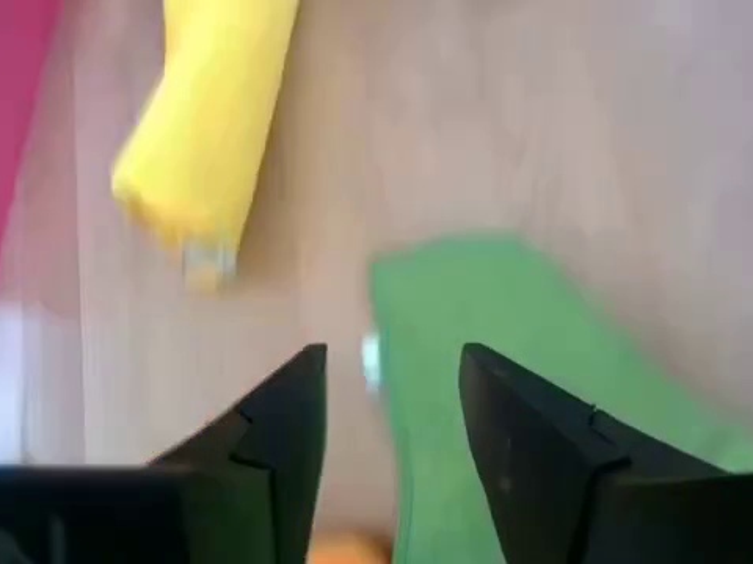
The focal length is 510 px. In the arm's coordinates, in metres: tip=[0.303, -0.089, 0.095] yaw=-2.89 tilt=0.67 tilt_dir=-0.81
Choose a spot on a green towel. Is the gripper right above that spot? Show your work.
Green towel: at (471, 289)
Going straight down, the gripper lands at: (464, 388)
Offset right in the picture ≈ 0.006 m
Offset up in the picture ≈ 0.039 m
Picture right, in the arm's axes = (cos(yaw), sin(yaw)) = (cos(-2.89), sin(-2.89)) = (-0.969, -0.249)
Picture up, in the arm's axes = (-sin(yaw), cos(yaw)) = (0.249, -0.969)
Move = offset right × picture right + offset up × picture up = 0.006 × (-0.969, -0.249) + 0.039 × (0.249, -0.969) = (0.004, -0.039) m
Goal = tip + move = (0.303, -0.089) + (0.004, -0.039) = (0.307, -0.128) m
Distance to move = √(0.004² + (-0.039)²) = 0.039 m
Lined up (within 0.02 m)? 0.039 ≥ 0.02, so no
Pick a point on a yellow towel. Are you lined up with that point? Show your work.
Yellow towel: at (192, 155)
Going straight down, the gripper lands at: (464, 388)
Offset right in the picture ≈ -0.098 m
Offset up in the picture ≈ 0.094 m
Picture right, in the arm's axes = (cos(yaw), sin(yaw)) = (cos(-2.89), sin(-2.89)) = (-0.969, -0.249)
Picture up, in the arm's axes = (-sin(yaw), cos(yaw)) = (0.249, -0.969)
Move = offset right × picture right + offset up × picture up = -0.098 × (-0.969, -0.249) + 0.094 × (0.249, -0.969) = (0.118, -0.067) m
Goal = tip + move = (0.303, -0.089) + (0.118, -0.067) = (0.421, -0.156) m
Distance to move = √(0.118² + (-0.067)²) = 0.136 m
Lined up (within 0.02 m)? 0.136 ≥ 0.02, so no
